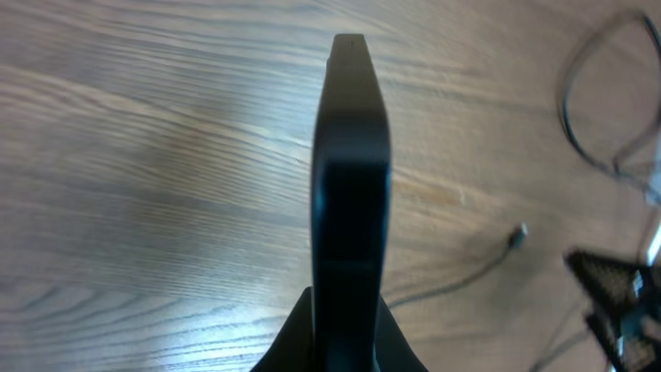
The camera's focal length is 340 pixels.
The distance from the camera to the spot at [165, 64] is 0.270 m.
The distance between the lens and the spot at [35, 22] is 0.241 m.
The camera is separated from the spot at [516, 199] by 0.399 m.
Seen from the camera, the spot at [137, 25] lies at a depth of 0.260 m.
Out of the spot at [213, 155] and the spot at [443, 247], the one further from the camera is the spot at [443, 247].
